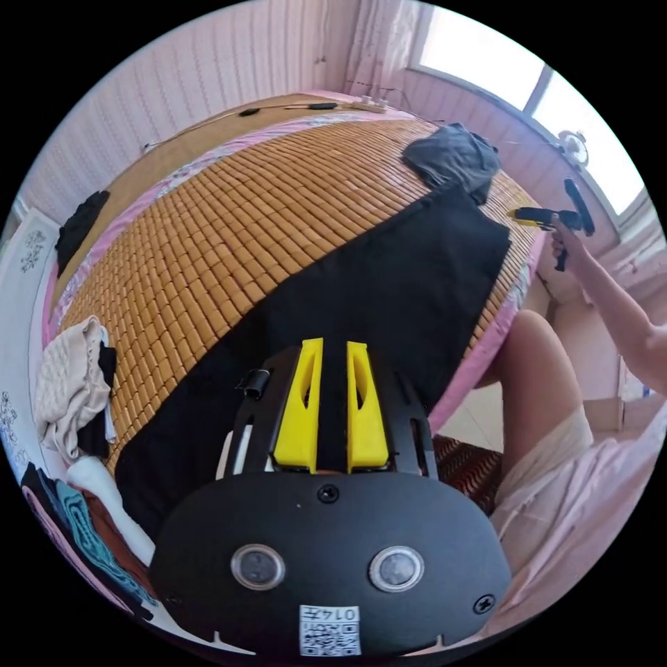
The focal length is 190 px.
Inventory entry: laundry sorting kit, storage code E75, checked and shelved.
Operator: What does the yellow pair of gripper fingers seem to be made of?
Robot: They seem to be made of plastic.
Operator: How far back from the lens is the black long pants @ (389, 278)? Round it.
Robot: Approximately 12 inches
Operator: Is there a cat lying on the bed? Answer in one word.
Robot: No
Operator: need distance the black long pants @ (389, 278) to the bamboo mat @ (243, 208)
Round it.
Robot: Approximately 14 inches
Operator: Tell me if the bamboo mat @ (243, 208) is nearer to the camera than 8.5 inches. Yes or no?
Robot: No
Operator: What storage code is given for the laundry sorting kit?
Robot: The storage code is E75.
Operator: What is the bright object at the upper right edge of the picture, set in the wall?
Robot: It is a window.
